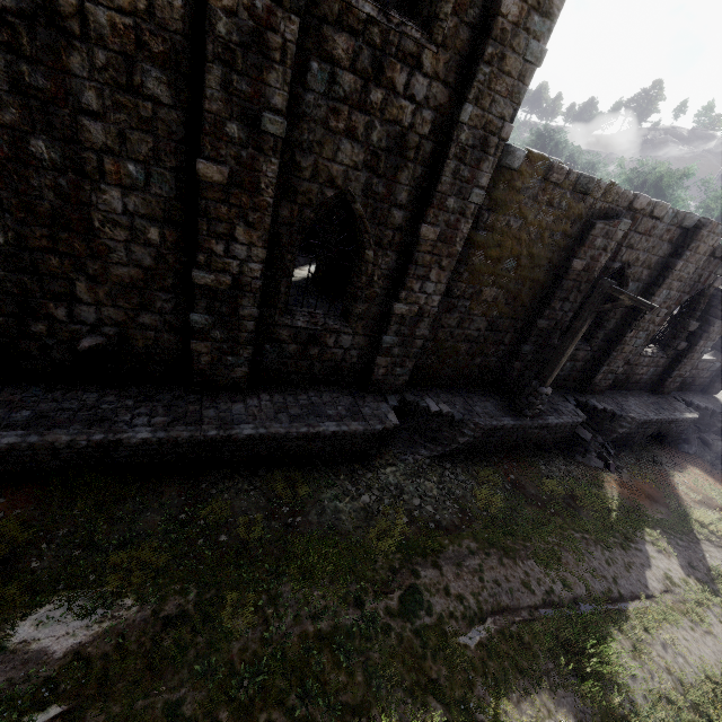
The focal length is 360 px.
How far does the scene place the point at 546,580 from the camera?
837 centimetres

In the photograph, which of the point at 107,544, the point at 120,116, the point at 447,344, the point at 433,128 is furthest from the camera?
the point at 447,344

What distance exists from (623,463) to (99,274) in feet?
58.2

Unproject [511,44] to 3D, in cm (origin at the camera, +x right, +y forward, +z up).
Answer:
(284, 681, 597)

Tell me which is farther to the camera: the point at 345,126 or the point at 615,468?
the point at 615,468

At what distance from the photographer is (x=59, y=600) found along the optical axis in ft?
17.6

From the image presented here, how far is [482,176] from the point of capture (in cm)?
809

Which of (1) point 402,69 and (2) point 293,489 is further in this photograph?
(2) point 293,489

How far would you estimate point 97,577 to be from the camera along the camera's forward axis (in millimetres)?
5660

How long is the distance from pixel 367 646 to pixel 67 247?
28.9 ft

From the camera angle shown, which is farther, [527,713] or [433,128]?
[433,128]

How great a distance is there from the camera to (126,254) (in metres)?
6.93

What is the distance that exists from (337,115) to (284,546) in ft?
27.4

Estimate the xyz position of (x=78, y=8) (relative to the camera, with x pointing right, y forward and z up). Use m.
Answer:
(-3.93, 5.02, 4.91)

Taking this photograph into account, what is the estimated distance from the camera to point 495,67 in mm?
6934

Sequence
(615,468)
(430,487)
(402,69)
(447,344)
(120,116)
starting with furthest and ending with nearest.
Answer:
1. (615,468)
2. (447,344)
3. (430,487)
4. (402,69)
5. (120,116)

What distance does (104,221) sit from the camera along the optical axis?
21.4ft

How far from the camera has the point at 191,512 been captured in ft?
23.5

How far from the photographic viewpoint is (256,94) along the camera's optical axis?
5.91 meters

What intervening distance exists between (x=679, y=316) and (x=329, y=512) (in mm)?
17002

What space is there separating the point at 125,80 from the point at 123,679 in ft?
28.5

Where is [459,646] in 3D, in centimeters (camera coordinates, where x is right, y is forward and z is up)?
(177, 647, -512)

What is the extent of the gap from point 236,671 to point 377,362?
22.9 ft
